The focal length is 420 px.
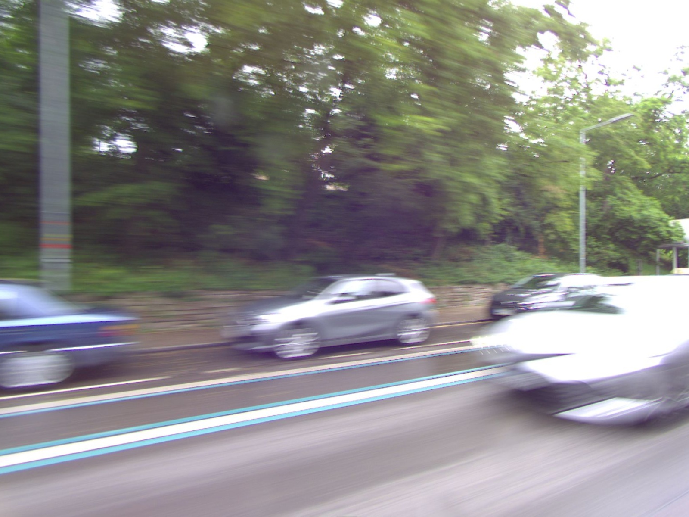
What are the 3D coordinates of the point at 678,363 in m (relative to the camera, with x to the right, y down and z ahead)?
(3.40, 1.03, 4.25)

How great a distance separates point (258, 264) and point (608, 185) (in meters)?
24.3

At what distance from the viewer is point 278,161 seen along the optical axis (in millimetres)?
9295

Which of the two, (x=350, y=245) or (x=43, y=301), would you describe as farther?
(x=350, y=245)

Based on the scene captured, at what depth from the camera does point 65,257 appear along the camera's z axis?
413 inches

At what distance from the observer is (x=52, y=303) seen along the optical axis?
5.92 meters

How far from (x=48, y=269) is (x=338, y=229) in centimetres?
1099

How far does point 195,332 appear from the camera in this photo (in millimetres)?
9501

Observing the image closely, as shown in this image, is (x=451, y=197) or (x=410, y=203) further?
(x=410, y=203)

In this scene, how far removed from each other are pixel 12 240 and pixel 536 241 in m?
25.0

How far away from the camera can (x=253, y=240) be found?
46.6 ft

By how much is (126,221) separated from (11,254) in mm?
2712

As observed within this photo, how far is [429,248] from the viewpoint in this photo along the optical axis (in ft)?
60.6

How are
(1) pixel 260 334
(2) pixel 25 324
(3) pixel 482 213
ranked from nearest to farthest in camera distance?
(2) pixel 25 324
(1) pixel 260 334
(3) pixel 482 213

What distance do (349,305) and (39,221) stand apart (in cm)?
993

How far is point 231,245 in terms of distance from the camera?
14.4m

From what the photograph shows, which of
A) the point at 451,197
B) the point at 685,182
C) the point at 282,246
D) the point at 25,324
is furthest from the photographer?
the point at 685,182

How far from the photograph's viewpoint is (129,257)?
39.1 feet

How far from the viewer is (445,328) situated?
10678 millimetres

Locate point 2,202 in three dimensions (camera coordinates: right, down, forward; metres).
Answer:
(-9.92, -1.57, 12.51)

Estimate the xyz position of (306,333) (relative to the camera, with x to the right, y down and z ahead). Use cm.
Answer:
(-67, 128, 755)

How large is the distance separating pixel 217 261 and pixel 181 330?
11.4 ft

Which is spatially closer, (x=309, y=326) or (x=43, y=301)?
(x=43, y=301)
